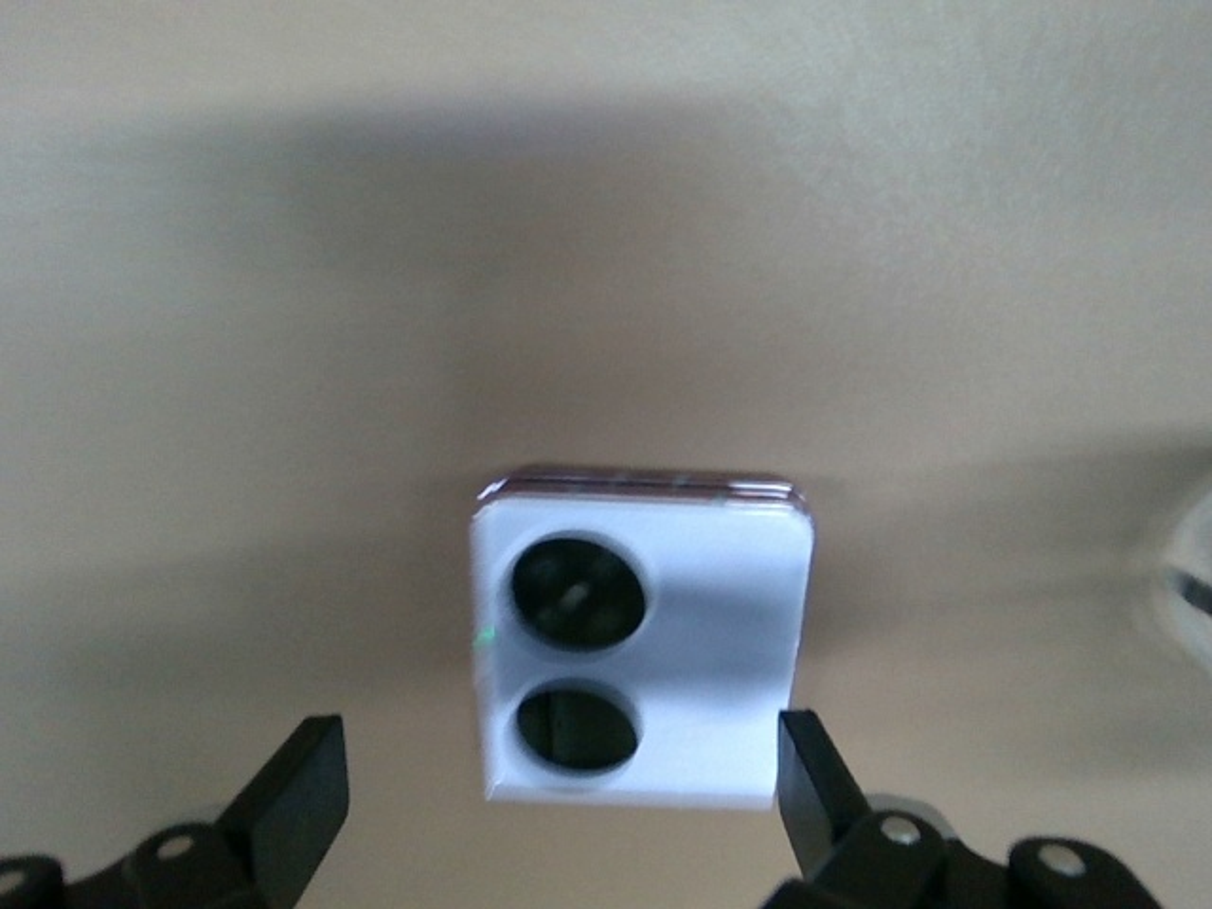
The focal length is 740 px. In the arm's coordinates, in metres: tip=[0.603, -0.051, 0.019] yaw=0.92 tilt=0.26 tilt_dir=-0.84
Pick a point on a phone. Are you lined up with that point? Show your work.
Phone: at (641, 595)
Where the gripper would land: (569, 674)
Gap right in the image ≈ 0.017 m
Gap up in the image ≈ 0.022 m
Image right, in the arm's axes = (cos(yaw), sin(yaw)) = (cos(0.92), sin(0.92)) = (0.606, 0.796)
Image up, in the arm's axes = (-sin(yaw), cos(yaw)) = (-0.796, 0.606)
Move = gap right · image right + gap up · image up = 0.017 · (0.606, 0.796) + 0.022 · (-0.796, 0.606) = (-0.007, 0.027) m
Goal = tip + move = (0.603, -0.051) + (-0.007, 0.027) = (0.596, -0.024) m
Distance to move = √((-0.007)² + 0.027²) = 0.028 m
Lined up (within 0.02 m)? 0.028 ≥ 0.02, so no
